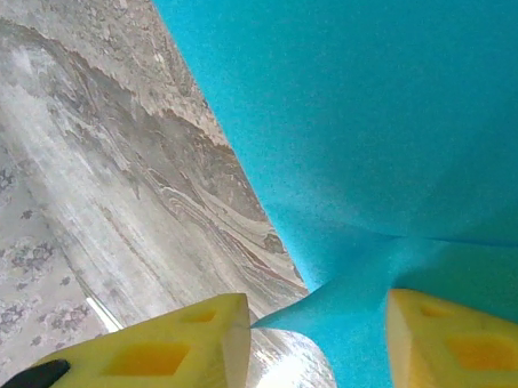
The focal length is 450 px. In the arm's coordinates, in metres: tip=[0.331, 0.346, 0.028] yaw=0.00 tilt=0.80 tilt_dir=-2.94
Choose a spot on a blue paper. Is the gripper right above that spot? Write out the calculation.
Blue paper: pixel (430, 54)
Where the gripper would land: (327, 306)
Error right in the picture ≈ 0.012 m
Error up in the picture ≈ 0.058 m
Picture right, in the arm's axes = (cos(yaw), sin(yaw)) = (cos(0.00), sin(0.00)) = (1.000, 0.000)
Picture up, in the arm's axes = (-sin(yaw), cos(yaw)) = (0.000, 1.000)
Move = error right × picture right + error up × picture up = 0.012 × (1.000, 0.000) + 0.058 × (0.000, 1.000) = (0.012, 0.058) m
Target = tip + move = (0.331, 0.346) + (0.012, 0.058) = (0.343, 0.404) m
Length of the move = √(0.012² + 0.058²) = 0.059 m
Lined up (within 0.02 m)? 0.059 ≥ 0.02, so no
